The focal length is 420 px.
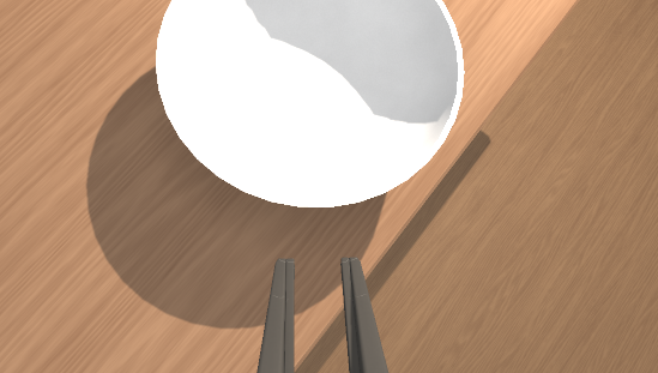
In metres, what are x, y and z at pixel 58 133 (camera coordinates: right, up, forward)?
(-0.155, 0.030, 0.229)

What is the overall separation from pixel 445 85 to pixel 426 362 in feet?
2.416

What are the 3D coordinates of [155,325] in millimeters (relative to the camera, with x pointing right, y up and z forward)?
(-91, -73, 212)

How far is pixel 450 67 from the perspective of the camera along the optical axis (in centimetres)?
22.5

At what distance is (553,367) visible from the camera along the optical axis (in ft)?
2.843

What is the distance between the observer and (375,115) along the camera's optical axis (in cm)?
25.1

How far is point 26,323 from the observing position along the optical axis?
20.4cm

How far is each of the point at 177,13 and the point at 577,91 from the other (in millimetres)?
1050

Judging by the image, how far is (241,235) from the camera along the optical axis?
22.9 cm

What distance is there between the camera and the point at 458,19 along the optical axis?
0.281 m

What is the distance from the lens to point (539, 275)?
0.909 metres

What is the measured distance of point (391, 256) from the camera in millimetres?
875

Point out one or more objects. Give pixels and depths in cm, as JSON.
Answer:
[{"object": "bowl", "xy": [309, 67], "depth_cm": 25.5}]
